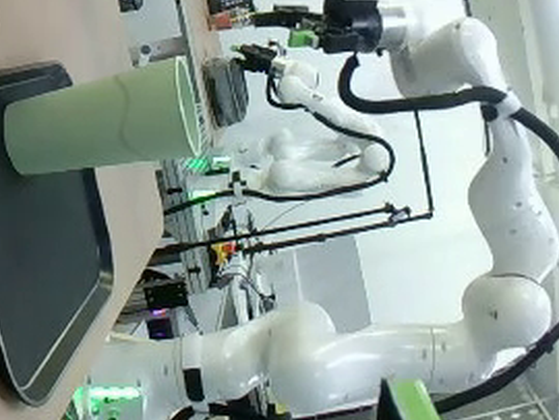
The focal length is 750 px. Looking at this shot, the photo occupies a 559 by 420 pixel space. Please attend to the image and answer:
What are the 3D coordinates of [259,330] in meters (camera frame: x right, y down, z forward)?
(-0.028, 0.184, 1.139)

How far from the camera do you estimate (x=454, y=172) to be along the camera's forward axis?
155.58 inches

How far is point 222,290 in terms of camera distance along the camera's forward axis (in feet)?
9.736

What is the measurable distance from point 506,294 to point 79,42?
2.200 ft

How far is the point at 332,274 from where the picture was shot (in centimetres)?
279.7

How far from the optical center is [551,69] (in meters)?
3.988

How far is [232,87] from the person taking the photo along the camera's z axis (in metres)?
2.758

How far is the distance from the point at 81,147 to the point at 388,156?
208.3cm

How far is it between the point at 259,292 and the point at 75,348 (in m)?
2.298

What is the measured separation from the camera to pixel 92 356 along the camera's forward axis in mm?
736

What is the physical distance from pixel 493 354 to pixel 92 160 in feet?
2.255

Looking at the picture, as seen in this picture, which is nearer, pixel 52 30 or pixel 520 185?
pixel 52 30

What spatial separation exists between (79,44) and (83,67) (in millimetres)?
31

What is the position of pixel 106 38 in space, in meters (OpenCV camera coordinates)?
(-0.249, -0.249, 1.048)

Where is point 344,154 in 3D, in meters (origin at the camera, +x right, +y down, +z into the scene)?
(0.251, -0.211, 2.858)

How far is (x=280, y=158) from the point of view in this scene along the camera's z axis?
103.16 inches

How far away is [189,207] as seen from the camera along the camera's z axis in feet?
8.217

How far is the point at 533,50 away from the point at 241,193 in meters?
2.464

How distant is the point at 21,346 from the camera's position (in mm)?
568
